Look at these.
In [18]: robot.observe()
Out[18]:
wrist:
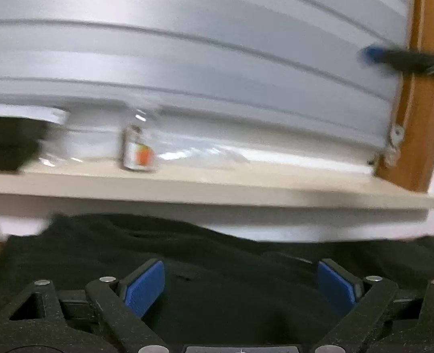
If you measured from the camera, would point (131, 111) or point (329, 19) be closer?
Point (131, 111) sits closer.

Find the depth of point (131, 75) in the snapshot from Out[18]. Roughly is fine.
Looks like 38 centimeters.

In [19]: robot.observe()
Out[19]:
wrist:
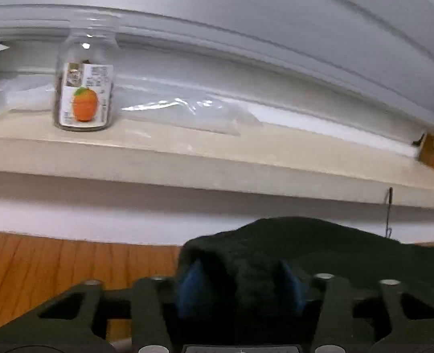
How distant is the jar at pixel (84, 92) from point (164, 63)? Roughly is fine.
Roughly 11 centimeters.

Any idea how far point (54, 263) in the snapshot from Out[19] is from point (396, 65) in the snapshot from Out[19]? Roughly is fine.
About 45 centimeters.

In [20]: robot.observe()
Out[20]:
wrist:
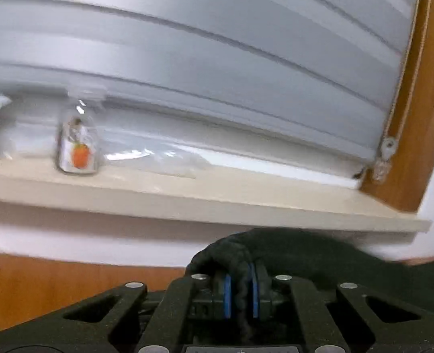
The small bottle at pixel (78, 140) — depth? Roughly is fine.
Close to 26 centimeters.

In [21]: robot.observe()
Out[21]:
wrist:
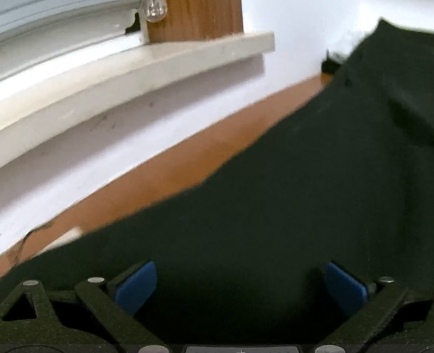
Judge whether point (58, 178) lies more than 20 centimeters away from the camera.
yep

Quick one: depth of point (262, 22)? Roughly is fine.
About 42 centimeters.

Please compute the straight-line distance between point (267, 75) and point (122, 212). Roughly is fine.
I get 33 centimeters.

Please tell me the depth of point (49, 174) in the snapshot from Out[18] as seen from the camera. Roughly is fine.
Approximately 29 centimeters.

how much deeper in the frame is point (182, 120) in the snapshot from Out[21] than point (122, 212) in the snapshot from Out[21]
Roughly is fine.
Looks like 10 centimeters.

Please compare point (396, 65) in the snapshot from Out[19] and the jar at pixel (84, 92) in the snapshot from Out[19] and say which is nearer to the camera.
I'd say the jar at pixel (84, 92) in the snapshot from Out[19].

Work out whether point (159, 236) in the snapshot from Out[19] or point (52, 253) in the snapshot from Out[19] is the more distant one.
Point (159, 236) in the snapshot from Out[19] is deeper.

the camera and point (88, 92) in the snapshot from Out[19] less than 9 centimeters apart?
nope

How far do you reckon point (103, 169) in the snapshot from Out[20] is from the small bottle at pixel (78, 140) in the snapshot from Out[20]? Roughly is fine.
About 5 centimeters apart.

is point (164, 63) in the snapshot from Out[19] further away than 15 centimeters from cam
yep

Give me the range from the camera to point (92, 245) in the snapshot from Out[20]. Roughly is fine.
Point (92, 245) in the snapshot from Out[20] sits about 32 centimeters away.

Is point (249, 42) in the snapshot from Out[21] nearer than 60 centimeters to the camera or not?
yep

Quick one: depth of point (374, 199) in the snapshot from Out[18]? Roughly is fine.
46 centimeters from the camera.

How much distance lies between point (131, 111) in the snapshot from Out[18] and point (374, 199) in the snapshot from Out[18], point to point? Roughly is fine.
About 40 centimeters.

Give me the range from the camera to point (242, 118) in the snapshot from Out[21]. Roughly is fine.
I'd say 41 centimeters.

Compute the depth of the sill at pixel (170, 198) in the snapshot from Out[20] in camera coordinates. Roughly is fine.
Approximately 29 centimeters.

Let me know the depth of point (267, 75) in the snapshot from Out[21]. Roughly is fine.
Approximately 47 centimeters.

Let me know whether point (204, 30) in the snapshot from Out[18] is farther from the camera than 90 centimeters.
nope

